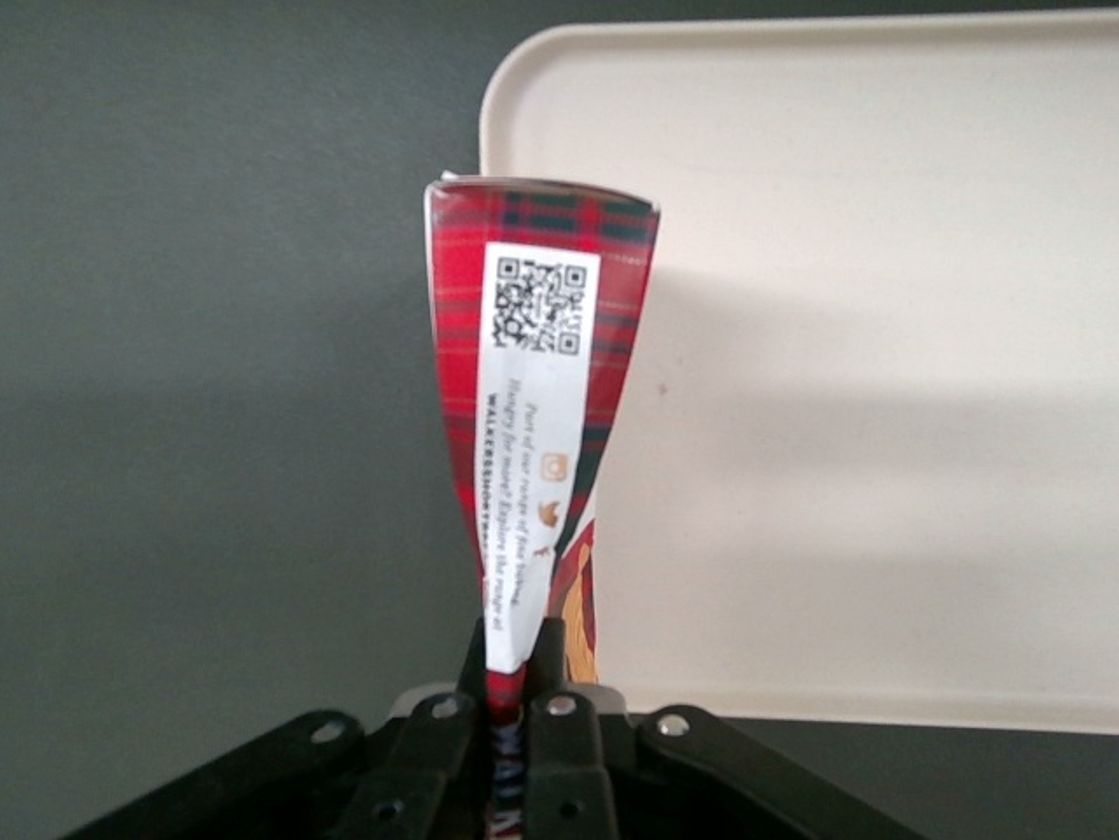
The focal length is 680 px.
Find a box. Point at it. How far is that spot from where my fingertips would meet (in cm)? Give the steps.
Where the fingertips would meet: pixel (514, 646), depth ≈ 16.3 cm
Box: pixel (534, 440), depth ≈ 11.5 cm
Ahead = object depth - fingertip depth = 11.5 - 16.3 = -4.8 cm
Right of the fingertips ≈ 0.7 cm
Down from the fingertips ≈ -5.1 cm
Total distance = sqrt(ahead^2 + right^2 + down^2) = sqrt((-4.8)^2 + 0.7^2 + (-5.1)^2) = 7.0 cm
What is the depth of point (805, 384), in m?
0.265
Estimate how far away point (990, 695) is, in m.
0.284
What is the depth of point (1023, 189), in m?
0.246
